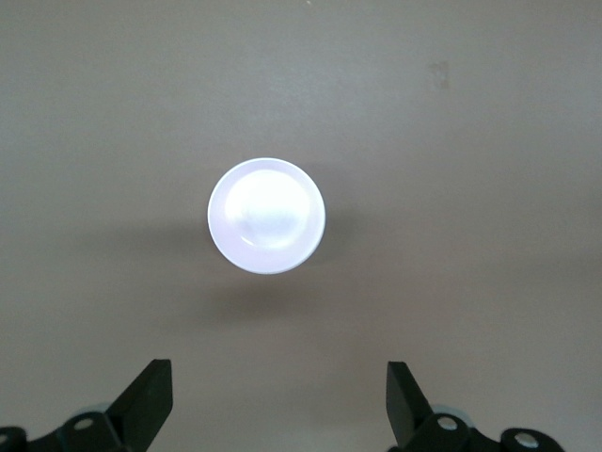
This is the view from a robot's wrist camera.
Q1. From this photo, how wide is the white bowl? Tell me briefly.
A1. Something like 124 millimetres.

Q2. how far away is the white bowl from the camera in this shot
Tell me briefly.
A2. Looks like 410 millimetres.

